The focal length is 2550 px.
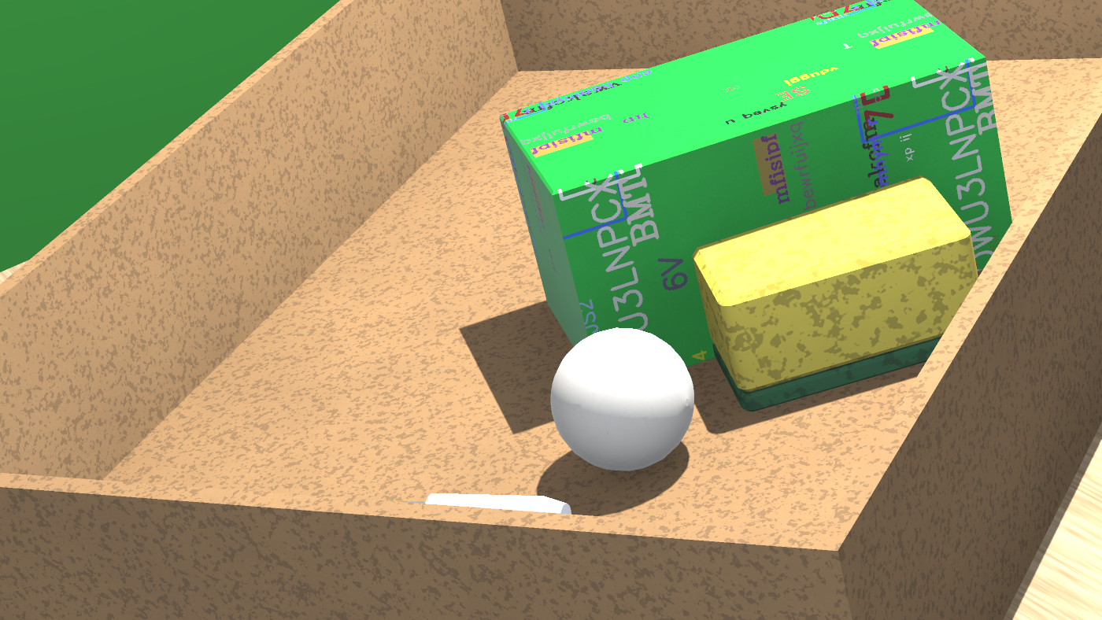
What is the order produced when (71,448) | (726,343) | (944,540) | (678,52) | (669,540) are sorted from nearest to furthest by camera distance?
(669,540)
(944,540)
(726,343)
(71,448)
(678,52)

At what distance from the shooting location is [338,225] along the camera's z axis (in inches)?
35.00

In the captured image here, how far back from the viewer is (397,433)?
2.503 feet

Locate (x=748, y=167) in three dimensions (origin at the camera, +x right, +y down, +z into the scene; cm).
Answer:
(5.7, -4.1, 73.5)

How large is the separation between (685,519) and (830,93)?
0.456 feet

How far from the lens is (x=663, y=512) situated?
0.690 meters

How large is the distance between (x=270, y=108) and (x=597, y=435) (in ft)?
0.709

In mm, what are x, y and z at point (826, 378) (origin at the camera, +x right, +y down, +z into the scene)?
(78, 19, 725)

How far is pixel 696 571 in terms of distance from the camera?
546mm

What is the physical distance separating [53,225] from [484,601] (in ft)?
2.597

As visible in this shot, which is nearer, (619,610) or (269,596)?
(619,610)

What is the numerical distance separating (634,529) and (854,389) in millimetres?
188

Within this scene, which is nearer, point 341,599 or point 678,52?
point 341,599

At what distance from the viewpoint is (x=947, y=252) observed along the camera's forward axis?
2.343ft

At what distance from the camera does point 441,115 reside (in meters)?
0.947

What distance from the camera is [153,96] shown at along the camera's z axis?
4.363ft

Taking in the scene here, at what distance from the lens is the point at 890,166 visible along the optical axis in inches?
29.39
